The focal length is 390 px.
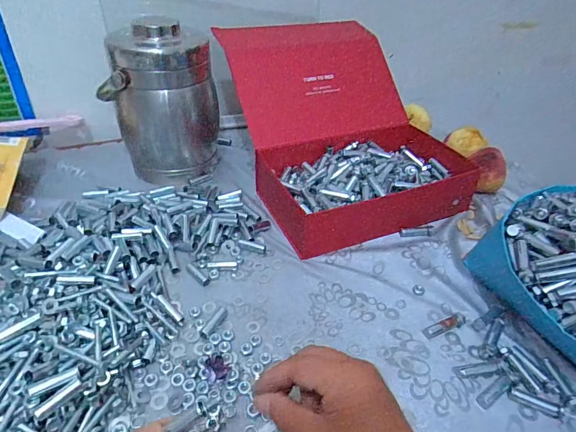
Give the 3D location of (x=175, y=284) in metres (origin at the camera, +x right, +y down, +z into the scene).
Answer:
(-0.138, 0.085, 0.480)

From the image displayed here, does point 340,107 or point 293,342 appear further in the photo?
point 340,107

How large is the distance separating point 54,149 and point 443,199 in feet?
2.264

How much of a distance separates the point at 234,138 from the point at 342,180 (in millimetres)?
305

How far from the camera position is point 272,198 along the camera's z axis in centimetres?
61.8

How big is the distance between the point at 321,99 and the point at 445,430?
508 millimetres

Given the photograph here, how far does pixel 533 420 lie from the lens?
14.47 inches

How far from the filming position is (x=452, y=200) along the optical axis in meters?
0.579

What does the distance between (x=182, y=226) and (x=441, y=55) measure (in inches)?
35.03

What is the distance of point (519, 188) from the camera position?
670 millimetres

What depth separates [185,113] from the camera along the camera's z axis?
24.14 inches

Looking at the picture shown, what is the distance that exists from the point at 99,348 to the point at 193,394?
3.93 inches

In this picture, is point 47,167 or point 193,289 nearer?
point 193,289

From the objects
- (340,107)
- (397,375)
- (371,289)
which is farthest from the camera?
(340,107)

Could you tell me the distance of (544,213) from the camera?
44.4 centimetres

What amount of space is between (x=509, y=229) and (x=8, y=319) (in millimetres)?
535

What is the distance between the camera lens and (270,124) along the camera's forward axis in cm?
63.0

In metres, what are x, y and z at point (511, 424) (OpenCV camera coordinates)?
(0.209, 0.195, 0.365)

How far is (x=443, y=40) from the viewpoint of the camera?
105.3cm

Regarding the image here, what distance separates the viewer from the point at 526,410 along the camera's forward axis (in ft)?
1.230

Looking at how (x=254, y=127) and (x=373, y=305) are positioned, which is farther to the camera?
(x=254, y=127)

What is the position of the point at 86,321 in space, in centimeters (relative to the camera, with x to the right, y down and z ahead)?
(-20.8, 10.8, 40.1)

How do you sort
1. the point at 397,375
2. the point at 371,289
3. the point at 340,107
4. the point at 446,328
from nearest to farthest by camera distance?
the point at 397,375 < the point at 446,328 < the point at 371,289 < the point at 340,107
